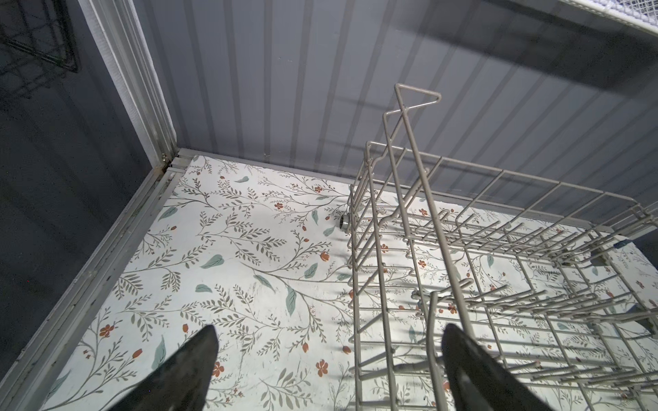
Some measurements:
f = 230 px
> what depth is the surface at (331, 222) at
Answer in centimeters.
44 centimeters
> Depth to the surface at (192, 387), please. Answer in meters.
0.08 meters
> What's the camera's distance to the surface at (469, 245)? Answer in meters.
0.48 meters
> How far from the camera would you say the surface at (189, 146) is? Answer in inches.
20 inches
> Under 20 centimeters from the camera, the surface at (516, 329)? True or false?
false
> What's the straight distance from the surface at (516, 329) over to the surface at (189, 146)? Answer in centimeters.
71 centimeters
